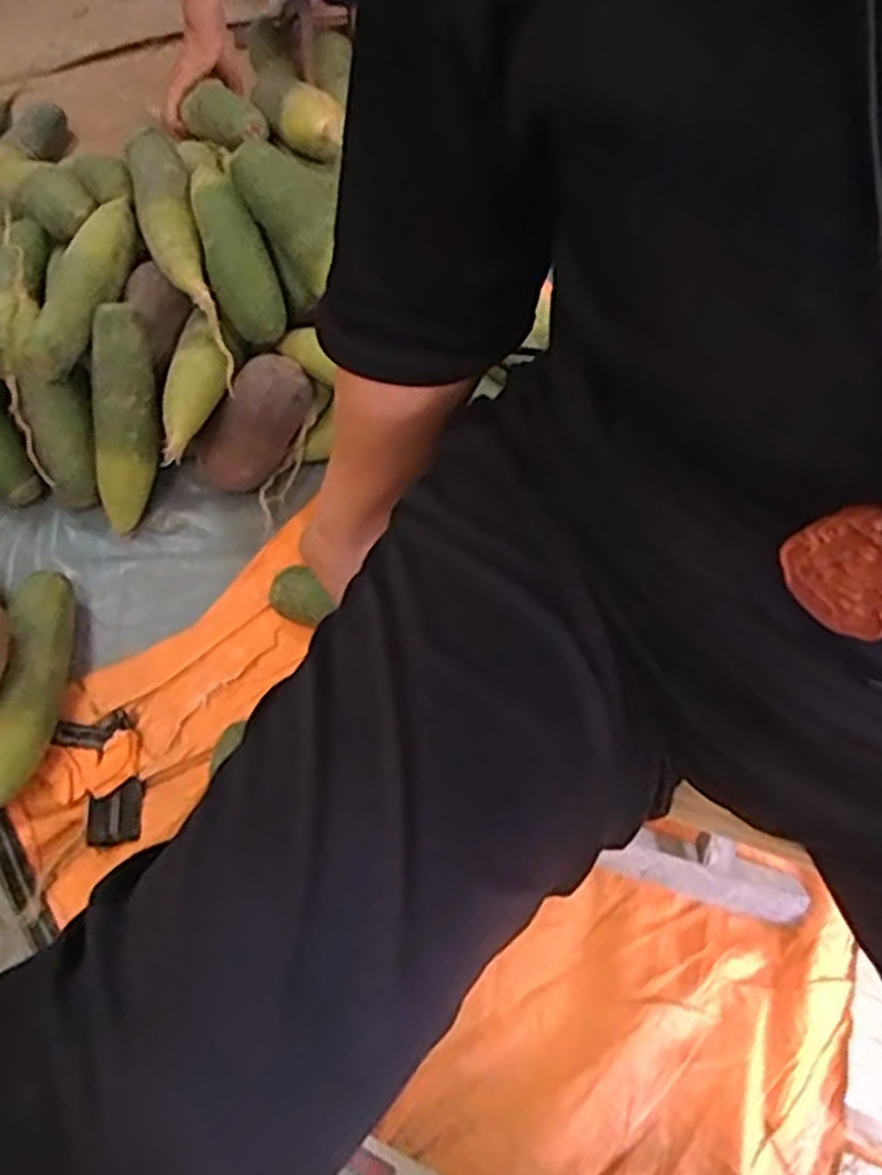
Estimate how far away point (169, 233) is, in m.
0.78
